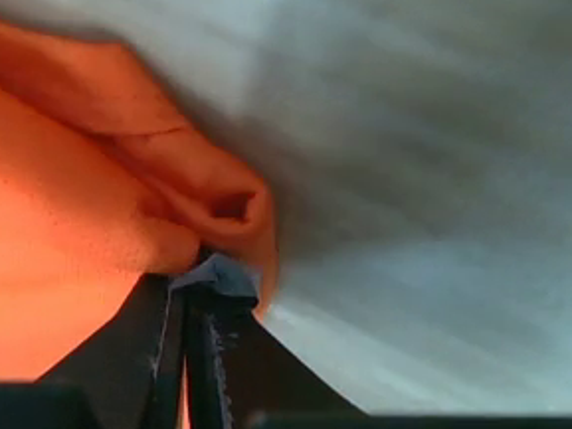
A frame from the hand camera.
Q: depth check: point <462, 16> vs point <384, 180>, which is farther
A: Point <384, 180>
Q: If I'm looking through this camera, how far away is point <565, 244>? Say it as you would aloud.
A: Eleven centimetres
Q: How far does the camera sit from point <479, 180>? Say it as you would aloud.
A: Eleven centimetres
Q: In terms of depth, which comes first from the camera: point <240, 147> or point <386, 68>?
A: Point <386, 68>
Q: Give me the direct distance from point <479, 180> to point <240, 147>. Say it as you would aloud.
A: Four centimetres
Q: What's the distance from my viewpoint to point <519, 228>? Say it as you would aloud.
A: Eleven centimetres
